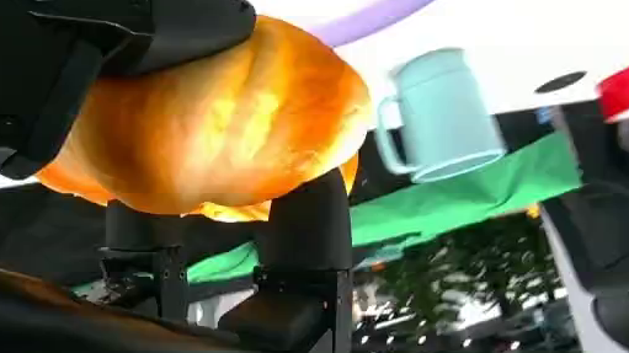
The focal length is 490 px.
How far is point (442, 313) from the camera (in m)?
4.430
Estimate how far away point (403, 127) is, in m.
0.441
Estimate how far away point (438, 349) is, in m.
5.085
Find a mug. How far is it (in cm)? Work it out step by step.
Location: (452, 139)
Opposite edges: (377, 146), (482, 97)
Span in pixels = √((482 - 377)² + (146 - 97)²) = 116 px
Physical span ≈ 9.6 cm
Distance from the camera = focal length × physical span / span in pixels = 490 × 9.6 / 116 = 40.6 cm
